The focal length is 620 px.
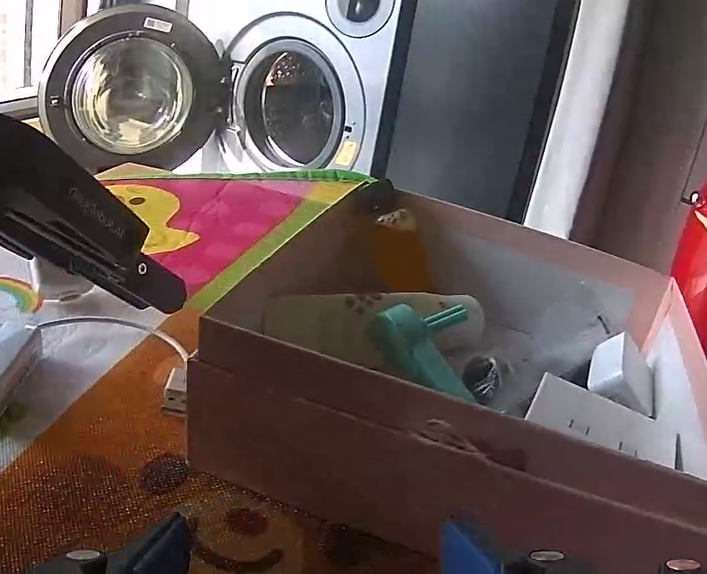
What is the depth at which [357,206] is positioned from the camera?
1.158 feet

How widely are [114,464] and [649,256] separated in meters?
1.370

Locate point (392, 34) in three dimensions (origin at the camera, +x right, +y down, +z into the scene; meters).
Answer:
(0.091, -0.566, 1.312)

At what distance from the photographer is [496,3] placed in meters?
1.166

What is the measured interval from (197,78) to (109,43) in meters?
0.260

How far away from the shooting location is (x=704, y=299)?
109.3cm

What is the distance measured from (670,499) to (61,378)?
0.859 feet

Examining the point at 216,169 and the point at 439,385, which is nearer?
the point at 439,385

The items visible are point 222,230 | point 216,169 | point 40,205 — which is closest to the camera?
point 40,205

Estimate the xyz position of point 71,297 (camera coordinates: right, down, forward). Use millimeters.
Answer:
(-161, 3, 331)

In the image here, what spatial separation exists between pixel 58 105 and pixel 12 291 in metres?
1.378

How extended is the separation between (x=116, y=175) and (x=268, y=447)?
407 mm

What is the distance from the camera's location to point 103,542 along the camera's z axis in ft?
0.636

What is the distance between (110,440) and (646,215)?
1352mm

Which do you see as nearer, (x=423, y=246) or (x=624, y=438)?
(x=624, y=438)

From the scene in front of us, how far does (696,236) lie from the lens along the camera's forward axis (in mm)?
1096

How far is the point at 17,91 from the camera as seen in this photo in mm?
2081

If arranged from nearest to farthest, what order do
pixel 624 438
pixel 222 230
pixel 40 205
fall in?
1. pixel 40 205
2. pixel 624 438
3. pixel 222 230

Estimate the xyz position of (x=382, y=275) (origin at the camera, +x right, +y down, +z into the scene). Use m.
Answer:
(0.016, -0.007, 0.355)

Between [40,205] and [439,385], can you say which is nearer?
[40,205]

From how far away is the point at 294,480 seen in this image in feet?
0.715

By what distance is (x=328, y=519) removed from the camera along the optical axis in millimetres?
221

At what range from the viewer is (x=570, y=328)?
361mm
